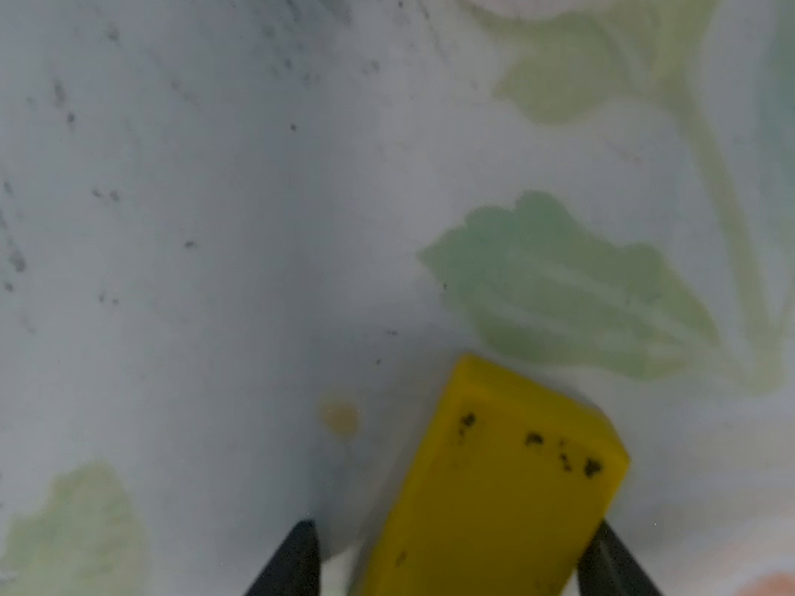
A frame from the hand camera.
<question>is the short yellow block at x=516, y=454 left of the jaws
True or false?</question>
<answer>false</answer>
